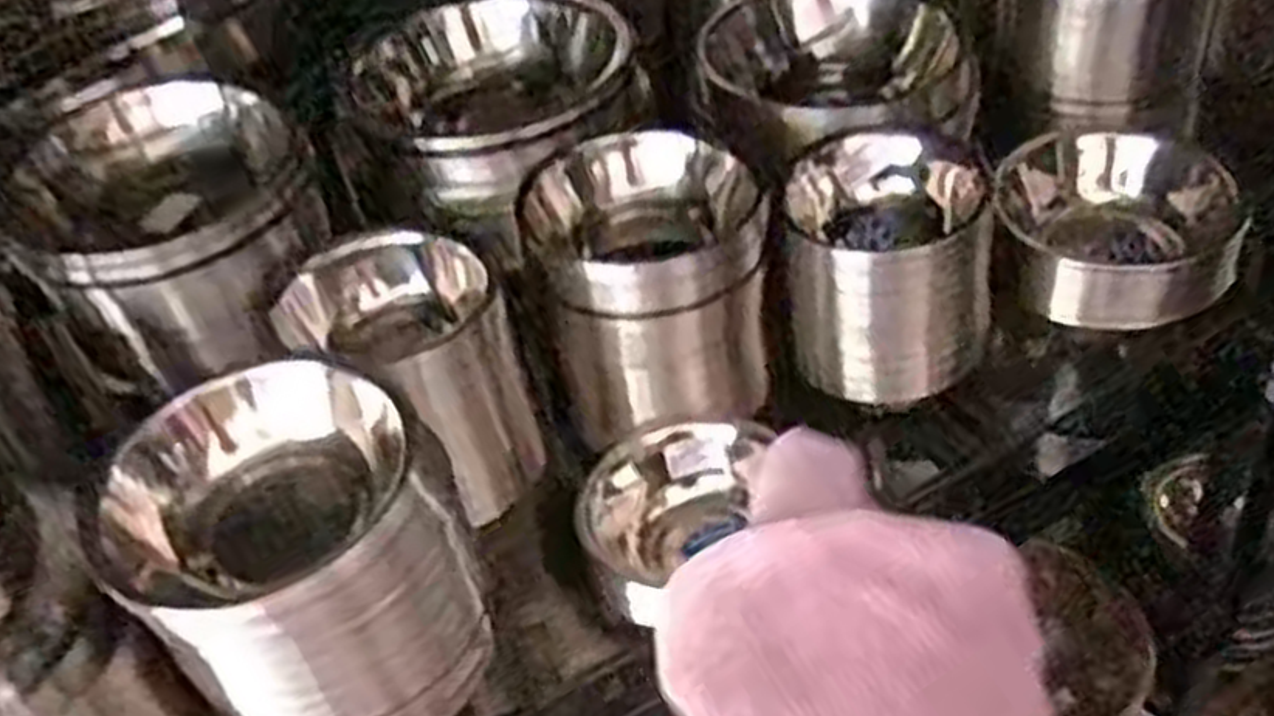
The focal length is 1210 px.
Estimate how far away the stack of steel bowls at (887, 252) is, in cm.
71.0
